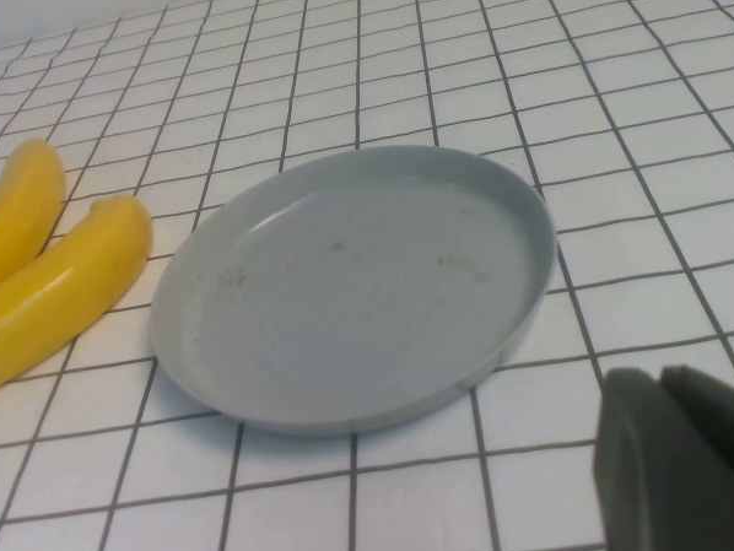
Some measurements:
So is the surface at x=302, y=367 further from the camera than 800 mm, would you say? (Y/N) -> N
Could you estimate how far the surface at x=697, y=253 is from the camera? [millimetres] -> Around 326 mm
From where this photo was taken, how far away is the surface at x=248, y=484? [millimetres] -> Around 290 mm
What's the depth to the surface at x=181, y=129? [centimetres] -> Around 53.5 cm
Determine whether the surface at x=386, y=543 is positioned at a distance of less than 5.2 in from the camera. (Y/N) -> N
